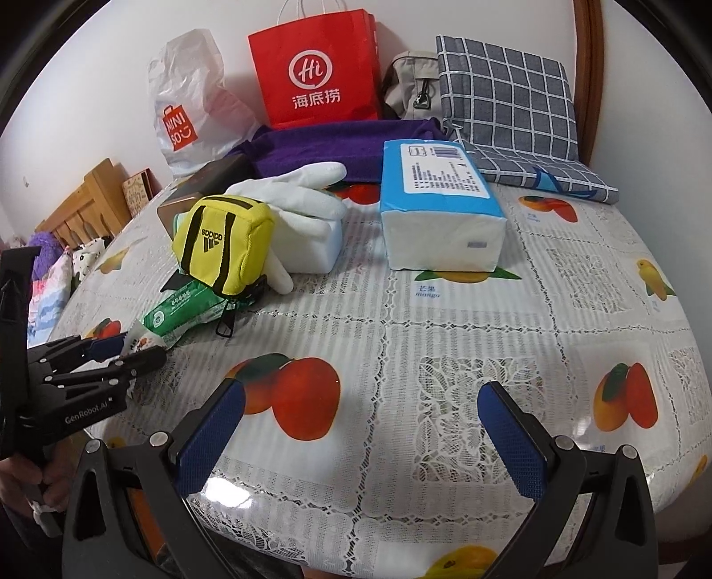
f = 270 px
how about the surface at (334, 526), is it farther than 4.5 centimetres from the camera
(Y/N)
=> Y
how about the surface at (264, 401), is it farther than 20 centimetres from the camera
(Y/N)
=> N
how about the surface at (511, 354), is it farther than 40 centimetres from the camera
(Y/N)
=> N
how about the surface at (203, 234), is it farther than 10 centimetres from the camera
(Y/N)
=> Y
